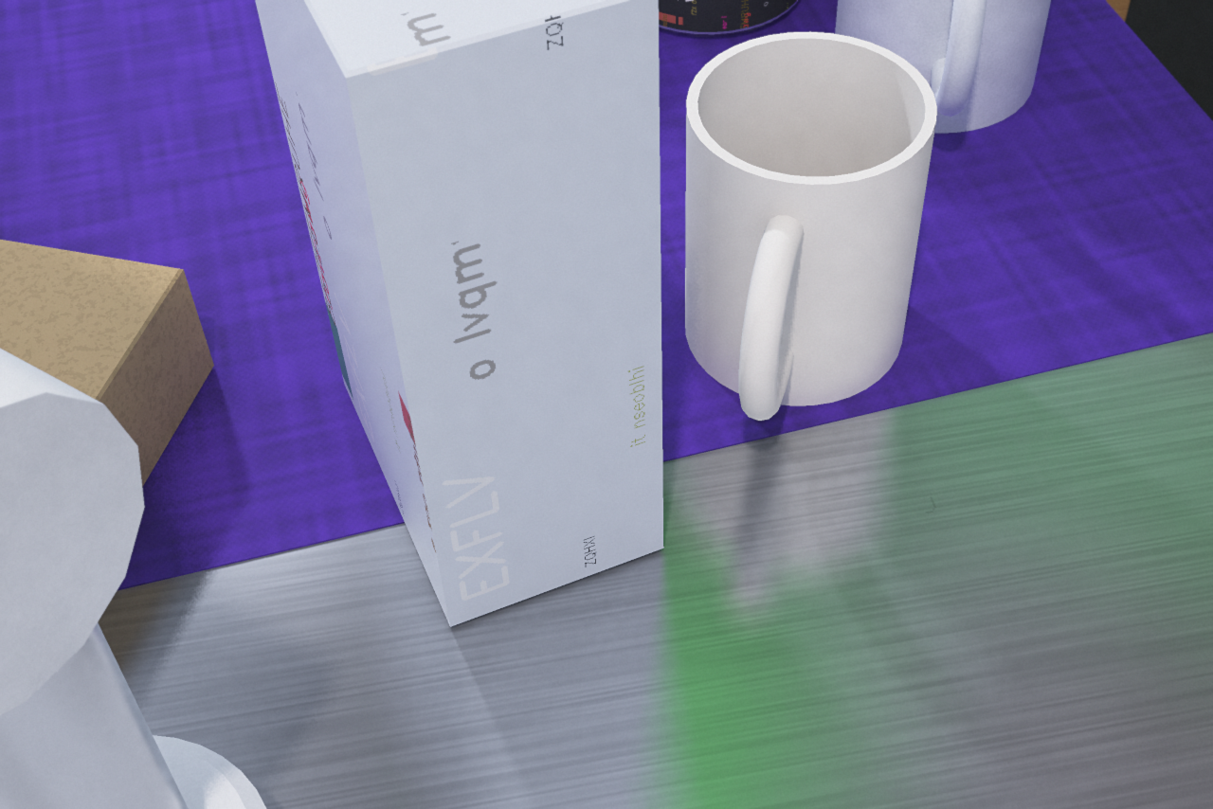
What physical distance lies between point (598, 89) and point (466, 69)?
0.095 feet

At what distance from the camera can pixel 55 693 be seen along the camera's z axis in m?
0.255

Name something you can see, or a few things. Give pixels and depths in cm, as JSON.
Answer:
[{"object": "mug", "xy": [803, 220], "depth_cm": 40.1}]

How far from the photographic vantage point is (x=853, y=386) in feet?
1.486

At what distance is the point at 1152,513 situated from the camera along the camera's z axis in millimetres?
424

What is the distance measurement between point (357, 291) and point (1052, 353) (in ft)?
0.715

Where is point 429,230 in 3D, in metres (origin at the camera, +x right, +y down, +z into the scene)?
(-0.035, -0.035, 0.309)

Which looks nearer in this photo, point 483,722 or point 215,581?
point 483,722

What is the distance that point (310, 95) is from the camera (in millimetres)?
329

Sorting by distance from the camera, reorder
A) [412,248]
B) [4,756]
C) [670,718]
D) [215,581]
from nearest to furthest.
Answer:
[4,756], [412,248], [670,718], [215,581]

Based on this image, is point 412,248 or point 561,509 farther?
point 561,509

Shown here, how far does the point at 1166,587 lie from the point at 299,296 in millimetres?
271

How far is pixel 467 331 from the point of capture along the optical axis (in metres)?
0.333

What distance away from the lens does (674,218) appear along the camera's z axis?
20.14 inches

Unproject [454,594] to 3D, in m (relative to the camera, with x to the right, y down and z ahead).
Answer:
(-0.039, 0.048, 0.396)

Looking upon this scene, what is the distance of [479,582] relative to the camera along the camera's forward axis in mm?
397

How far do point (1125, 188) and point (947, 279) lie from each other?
7.7 cm

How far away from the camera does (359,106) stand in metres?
0.282
